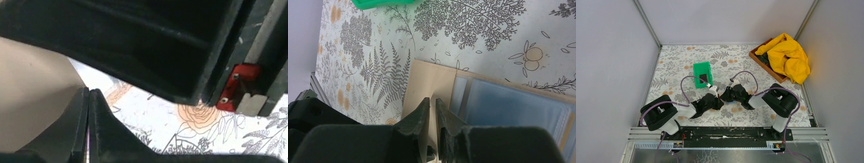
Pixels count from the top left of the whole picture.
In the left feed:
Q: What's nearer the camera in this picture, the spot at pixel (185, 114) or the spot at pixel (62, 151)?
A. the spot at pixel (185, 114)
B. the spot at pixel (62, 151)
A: B. the spot at pixel (62, 151)
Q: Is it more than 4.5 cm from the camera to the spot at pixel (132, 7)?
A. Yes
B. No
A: A. Yes
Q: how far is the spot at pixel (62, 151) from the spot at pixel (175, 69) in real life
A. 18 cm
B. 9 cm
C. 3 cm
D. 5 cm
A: D. 5 cm
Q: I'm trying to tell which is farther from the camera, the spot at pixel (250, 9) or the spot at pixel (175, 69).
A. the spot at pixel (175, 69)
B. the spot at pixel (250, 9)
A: A. the spot at pixel (175, 69)
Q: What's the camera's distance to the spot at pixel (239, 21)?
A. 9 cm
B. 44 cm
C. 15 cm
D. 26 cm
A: A. 9 cm
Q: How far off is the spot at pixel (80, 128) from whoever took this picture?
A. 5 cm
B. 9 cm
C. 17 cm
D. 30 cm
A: B. 9 cm
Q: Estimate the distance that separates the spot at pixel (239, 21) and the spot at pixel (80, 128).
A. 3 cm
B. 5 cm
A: B. 5 cm
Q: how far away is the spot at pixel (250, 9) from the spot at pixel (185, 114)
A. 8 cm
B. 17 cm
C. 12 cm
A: C. 12 cm
